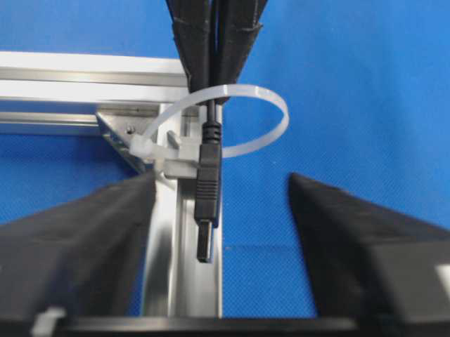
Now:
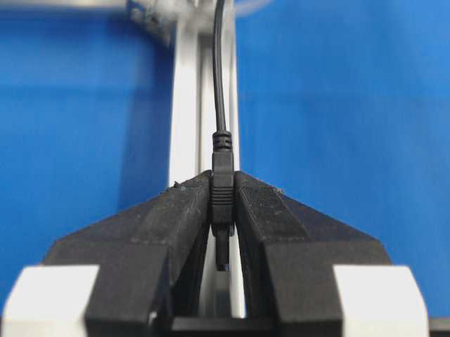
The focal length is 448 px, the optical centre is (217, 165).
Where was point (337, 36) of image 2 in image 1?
[343, 164]
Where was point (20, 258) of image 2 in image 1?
out of view
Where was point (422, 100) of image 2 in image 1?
hidden
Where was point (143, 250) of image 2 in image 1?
on the gripper
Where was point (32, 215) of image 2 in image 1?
out of view
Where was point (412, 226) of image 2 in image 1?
out of view
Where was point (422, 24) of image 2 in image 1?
[439, 146]
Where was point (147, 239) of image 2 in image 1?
on the gripper
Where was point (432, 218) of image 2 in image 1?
out of view
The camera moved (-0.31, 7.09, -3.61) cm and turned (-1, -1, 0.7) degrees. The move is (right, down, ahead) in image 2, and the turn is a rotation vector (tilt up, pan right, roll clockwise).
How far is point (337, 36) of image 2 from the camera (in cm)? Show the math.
Match in image 1: (343, 164)
Lens distortion: small
With the camera's turn undone = (343, 164) rotated by (1, 1, -0.7) degrees = (351, 155)
Shift in y = 155 − 36 = 119 px
Pixels from centre = 155 − 165 = -10 px
Depth = (focal length × move down − pixels from centre × move ahead) / shift = (448 × 7.09 − (-10) × (-3.61)) / 119 = (3176.32 − 36.1) / 119 = 3140.22 / 119 = 26.4 cm
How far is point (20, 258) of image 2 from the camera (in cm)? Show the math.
Match in image 1: out of view, so can't triangulate
Depth by eye ≈ 18.4 cm
